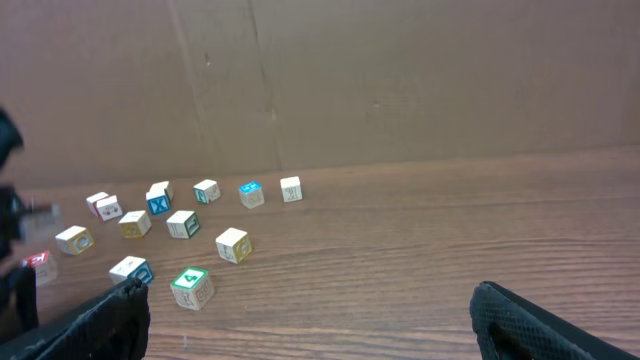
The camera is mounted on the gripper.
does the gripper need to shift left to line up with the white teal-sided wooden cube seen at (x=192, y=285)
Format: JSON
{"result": true}
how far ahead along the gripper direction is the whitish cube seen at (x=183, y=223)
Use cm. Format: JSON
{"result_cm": 31.8}
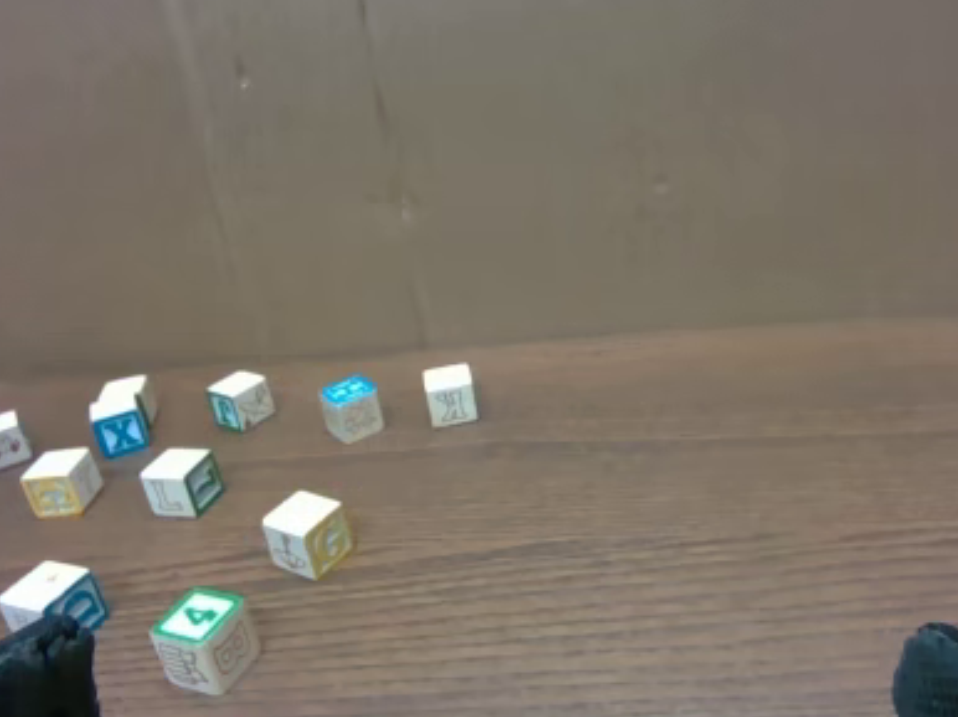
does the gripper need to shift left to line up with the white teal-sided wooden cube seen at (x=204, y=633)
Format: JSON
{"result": true}
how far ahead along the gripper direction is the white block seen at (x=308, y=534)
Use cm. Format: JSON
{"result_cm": 25.2}
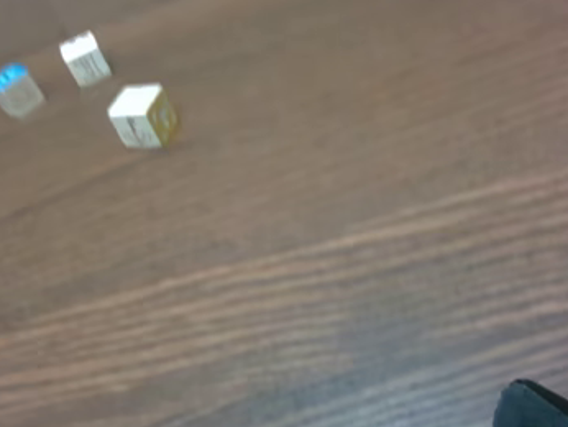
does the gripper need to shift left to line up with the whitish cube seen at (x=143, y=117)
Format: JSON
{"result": true}
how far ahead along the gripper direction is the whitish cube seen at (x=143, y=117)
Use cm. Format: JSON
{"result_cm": 25.8}
